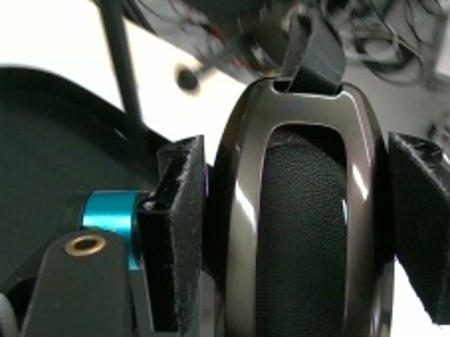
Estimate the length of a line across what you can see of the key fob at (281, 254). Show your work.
Physical size ≈ 4.3 cm
Opposite edges: (207, 254), (391, 254)
Apparent size = 391 - 207 = 184 px
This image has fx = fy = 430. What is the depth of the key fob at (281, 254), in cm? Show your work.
Distance = focal length * physical size / apparent size = 430 * 4.3 / 184 = 10.0 cm
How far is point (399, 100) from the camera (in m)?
1.354
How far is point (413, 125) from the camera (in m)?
1.302
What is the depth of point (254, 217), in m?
0.096
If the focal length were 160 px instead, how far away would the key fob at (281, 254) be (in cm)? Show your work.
Distance = focal length * physical size / apparent size = 160 * 4.3 / 184 = 3.7 cm
